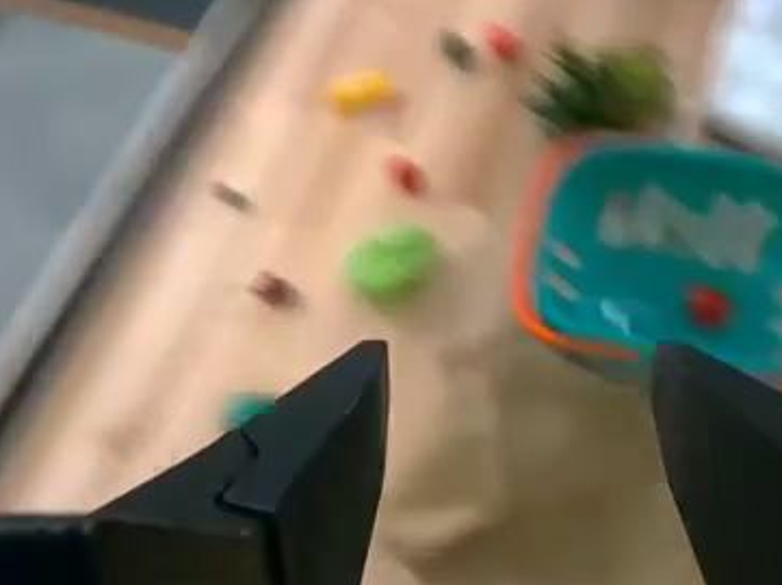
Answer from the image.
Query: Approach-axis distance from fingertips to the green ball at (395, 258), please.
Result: Estimated 40.8 centimetres.
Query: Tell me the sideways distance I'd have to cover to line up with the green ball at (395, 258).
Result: Approximately 6.9 centimetres to the left.
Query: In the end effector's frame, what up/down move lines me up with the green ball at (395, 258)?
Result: It's 13.1 centimetres down in the gripper's frame.
